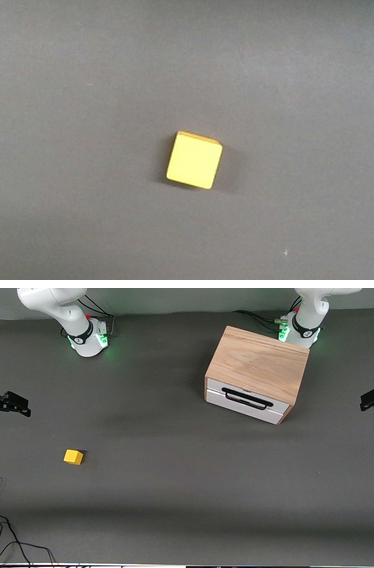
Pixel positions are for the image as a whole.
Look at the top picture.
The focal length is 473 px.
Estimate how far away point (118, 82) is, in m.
0.548
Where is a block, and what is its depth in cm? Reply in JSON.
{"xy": [196, 160], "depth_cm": 51.0}
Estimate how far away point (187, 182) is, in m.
0.514
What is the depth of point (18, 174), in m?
0.573
